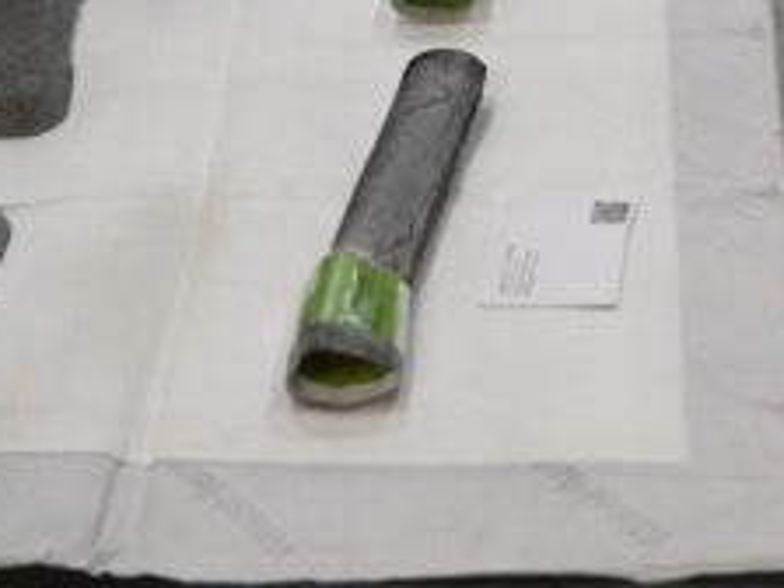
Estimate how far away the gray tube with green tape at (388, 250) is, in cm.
175.0
